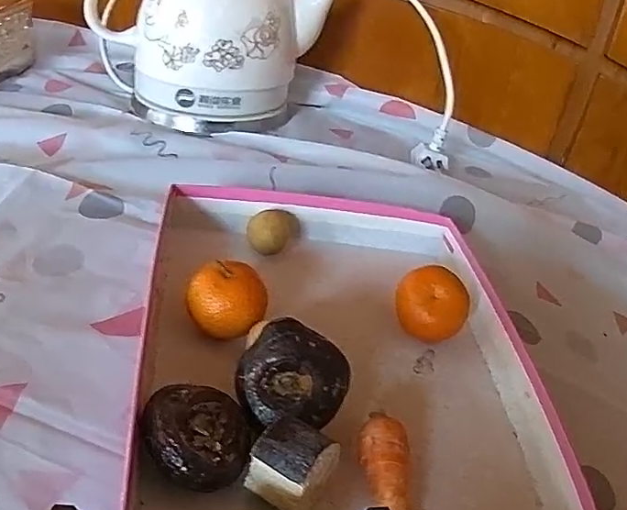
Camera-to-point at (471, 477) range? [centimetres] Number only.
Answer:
23.9
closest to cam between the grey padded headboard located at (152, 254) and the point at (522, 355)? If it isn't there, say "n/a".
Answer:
n/a
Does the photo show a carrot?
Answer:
Yes
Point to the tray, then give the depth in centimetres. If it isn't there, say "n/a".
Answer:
(544, 406), 25.1 cm
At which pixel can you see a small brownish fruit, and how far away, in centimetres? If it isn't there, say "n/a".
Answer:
(272, 232), 33.9 cm
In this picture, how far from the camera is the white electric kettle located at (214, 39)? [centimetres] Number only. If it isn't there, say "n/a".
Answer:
45.0
